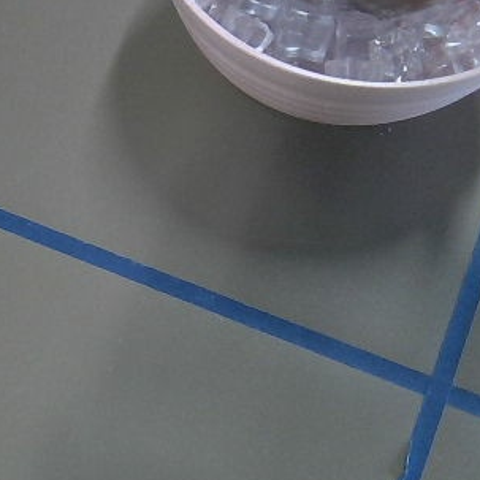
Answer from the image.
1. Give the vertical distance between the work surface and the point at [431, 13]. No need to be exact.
~57 mm
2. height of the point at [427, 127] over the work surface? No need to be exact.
~0 mm
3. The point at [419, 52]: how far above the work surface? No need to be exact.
~54 mm
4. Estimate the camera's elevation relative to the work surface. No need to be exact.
~360 mm
